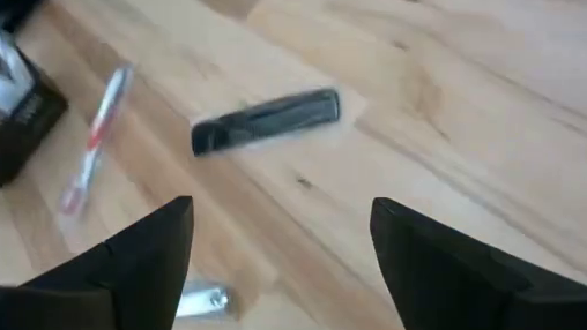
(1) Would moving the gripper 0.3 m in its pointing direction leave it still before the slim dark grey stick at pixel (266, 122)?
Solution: Nope.
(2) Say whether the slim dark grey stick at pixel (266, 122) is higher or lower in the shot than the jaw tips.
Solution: Higher.
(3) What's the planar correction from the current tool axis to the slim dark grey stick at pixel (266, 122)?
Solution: Right: 0.004 m / down: 0.030 m.
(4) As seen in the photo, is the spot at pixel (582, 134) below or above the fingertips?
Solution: Above.
